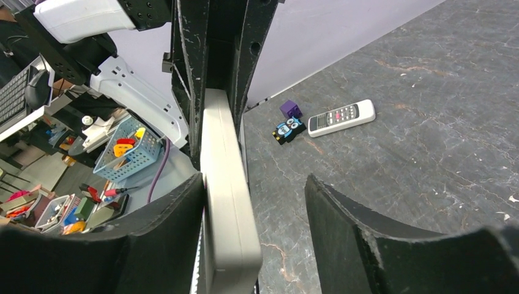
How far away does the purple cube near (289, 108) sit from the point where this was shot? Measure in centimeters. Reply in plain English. The estimated depth of the purple cube near (289, 108) from the camera is 61.9 cm.
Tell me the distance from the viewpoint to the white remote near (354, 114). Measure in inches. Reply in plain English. Measured from the camera, the white remote near (354, 114) is 20.3 in away.
